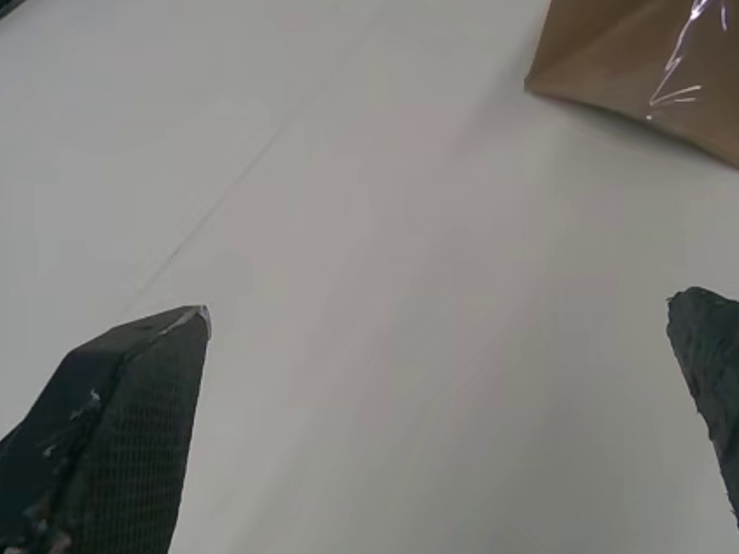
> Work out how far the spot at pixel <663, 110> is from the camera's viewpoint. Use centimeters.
Close to 26.1 centimeters.
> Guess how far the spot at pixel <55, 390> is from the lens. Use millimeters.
It's 71 millimeters away.
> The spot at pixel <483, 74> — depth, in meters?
It's about 0.314 meters away.
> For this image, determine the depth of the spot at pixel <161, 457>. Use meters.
Maybe 0.082 meters.
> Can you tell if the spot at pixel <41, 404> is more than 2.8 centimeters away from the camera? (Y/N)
Y
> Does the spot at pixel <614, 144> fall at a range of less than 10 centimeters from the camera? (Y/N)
N
